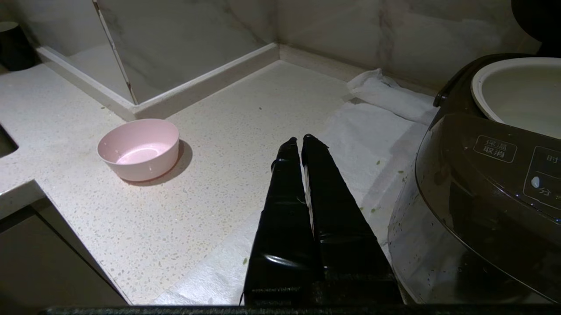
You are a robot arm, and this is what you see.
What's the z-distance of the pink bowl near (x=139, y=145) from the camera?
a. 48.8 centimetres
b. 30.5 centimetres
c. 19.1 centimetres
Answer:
a
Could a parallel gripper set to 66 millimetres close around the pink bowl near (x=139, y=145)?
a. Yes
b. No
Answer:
b
